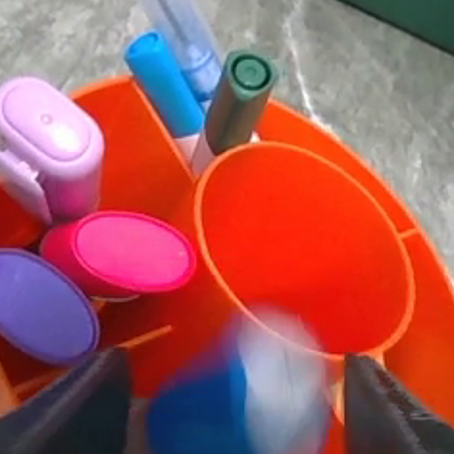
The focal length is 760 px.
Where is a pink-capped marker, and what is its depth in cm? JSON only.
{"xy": [122, 254], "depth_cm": 15.0}
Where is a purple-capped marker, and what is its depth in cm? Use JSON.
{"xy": [33, 306], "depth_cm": 14.4}
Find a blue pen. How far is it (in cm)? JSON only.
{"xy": [162, 79], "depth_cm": 20.5}
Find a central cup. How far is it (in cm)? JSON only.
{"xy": [297, 249], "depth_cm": 20.6}
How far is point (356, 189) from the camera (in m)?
0.190
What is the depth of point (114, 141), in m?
0.213
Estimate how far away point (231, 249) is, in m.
0.204
